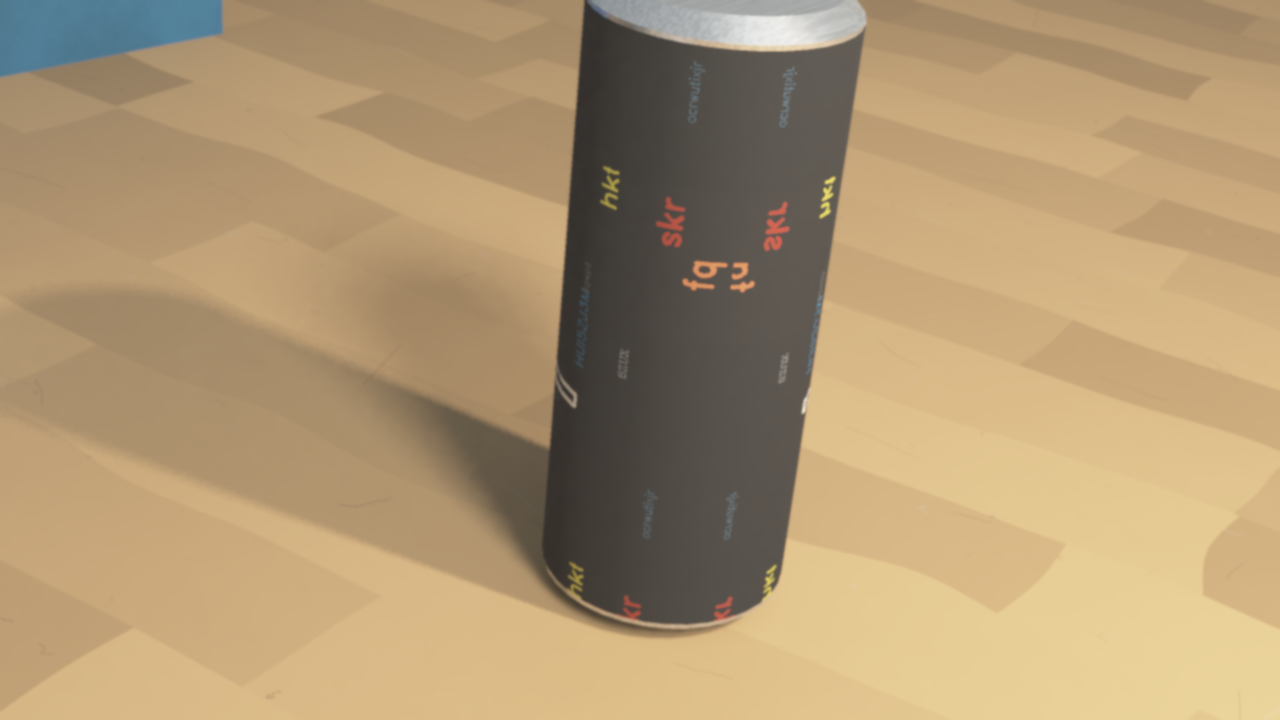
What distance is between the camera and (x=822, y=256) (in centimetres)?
34.4

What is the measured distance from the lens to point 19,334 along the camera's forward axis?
463 millimetres

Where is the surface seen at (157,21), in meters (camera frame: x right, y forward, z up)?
(-0.182, 0.668, 0.128)

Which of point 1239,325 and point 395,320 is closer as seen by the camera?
point 395,320

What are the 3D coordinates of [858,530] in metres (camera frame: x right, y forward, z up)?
(0.051, 0.415, -0.040)

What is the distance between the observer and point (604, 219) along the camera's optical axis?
1.096ft

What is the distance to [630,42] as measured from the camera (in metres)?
0.316

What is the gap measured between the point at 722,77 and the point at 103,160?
31.9 centimetres

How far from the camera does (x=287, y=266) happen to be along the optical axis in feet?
1.684

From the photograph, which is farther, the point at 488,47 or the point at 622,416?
the point at 488,47

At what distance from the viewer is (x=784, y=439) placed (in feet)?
1.175

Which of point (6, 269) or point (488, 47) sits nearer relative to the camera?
point (6, 269)

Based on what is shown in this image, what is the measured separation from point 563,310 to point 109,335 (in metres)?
0.166

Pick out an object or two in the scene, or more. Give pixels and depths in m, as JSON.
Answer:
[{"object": "can", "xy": [693, 298], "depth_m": 0.332}]

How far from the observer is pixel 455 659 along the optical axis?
35.9cm

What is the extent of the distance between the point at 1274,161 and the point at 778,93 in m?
0.418

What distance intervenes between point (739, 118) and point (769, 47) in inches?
0.54

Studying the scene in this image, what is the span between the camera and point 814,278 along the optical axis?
34.4 cm
